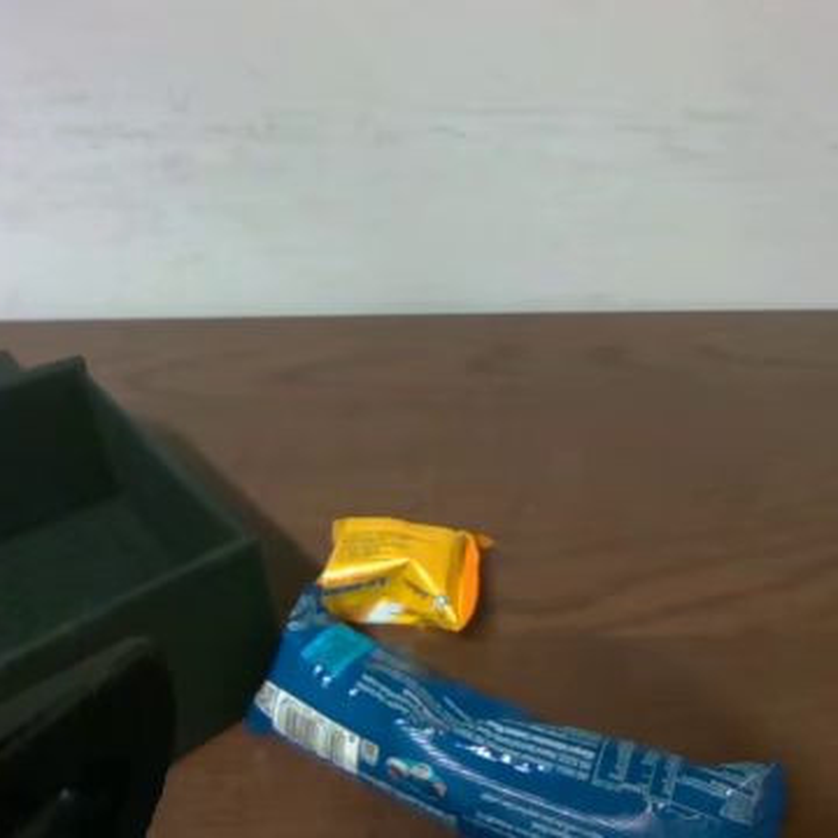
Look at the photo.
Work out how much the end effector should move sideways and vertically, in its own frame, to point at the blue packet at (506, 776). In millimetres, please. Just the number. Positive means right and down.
[-8, 118]

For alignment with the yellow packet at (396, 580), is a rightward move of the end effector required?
No.

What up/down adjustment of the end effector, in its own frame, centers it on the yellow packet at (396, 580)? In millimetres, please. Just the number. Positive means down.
118

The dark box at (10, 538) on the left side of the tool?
Yes.

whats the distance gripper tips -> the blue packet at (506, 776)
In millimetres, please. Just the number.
146

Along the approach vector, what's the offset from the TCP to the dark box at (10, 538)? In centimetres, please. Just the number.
23.5

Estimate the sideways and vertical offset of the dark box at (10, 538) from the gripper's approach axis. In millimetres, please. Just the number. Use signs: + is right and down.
[-258, 136]

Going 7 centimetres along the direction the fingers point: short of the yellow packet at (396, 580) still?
Yes.

